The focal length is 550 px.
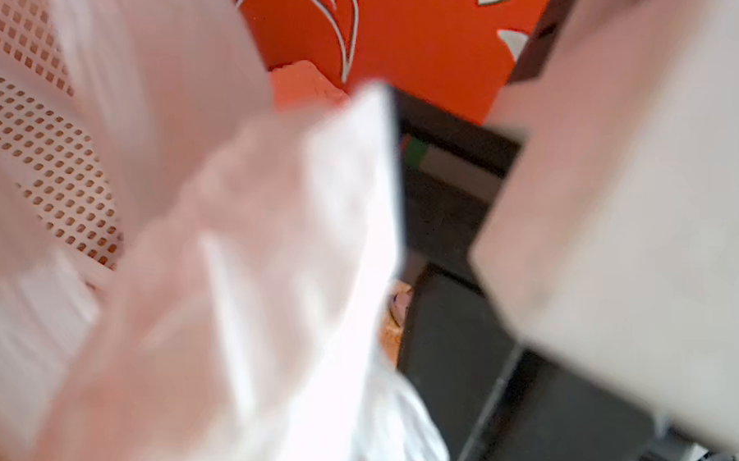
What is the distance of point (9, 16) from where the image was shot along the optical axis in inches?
18.54

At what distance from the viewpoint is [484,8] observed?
67.6 centimetres

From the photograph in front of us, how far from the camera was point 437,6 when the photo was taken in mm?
692

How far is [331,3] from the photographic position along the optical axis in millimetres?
731
